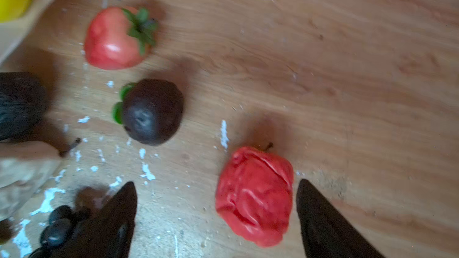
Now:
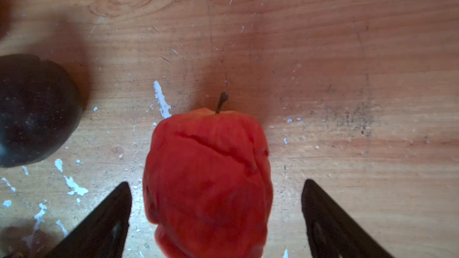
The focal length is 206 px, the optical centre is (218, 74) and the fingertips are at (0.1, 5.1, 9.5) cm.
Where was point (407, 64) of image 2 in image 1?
[370, 162]
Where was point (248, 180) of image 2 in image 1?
[287, 193]
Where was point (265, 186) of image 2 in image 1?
[291, 201]
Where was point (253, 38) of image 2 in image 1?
[288, 115]
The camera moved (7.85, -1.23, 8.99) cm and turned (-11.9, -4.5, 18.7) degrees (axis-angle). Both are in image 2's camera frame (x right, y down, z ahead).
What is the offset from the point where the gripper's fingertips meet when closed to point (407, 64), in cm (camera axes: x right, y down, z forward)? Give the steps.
Match in image 1: (370, 162)
Lens distortion: small
With the camera's turn undone = (370, 162) rotated by (11.9, 4.5, -18.7) degrees = (404, 64)
Parallax in x = 404 - 407 = -3 px, too small to triangulate
Depth ≈ 14.3 cm
Right of the camera = (x - centre x) · depth / focal length = (407 - 218) · 14.3 / 206 = 13.1 cm
Down from the camera = (y - centre y) · depth / focal length = (64 - 74) · 14.3 / 206 = -0.7 cm
Offset = (right, down, depth) - fingertips = (13.1, -0.7, 14.3) - (0.1, 5.1, 9.5) = (13.0, -5.8, 4.8) cm
Between the fingers? no
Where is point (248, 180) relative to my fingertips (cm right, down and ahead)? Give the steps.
Match in image 1: (287, 193)
Lens distortion: small
With the camera's turn undone = (287, 193) rotated by (11.9, 4.5, -18.7) degrees = (326, 116)
Parallax in x = 326 - 248 = 78 px
Pixels from centre = 326 - 218 = 108 px
Depth = (focal length · move right - pixels from centre · move ahead) / parallax = (206 · 7.85 - 108 · 8.99) / 78 = (1617.1 - 970.92) / 78 = 646.18 / 78 = 8.3 cm
Right of the camera ≈ 1.2 cm
Down from the camera ≈ 4.0 cm
Offset = (right, down, depth) - fingertips = (1.2, 4.0, 8.3) - (0.1, 5.1, 9.5) = (1.1, -1.1, -1.2) cm
Between the fingers? maybe
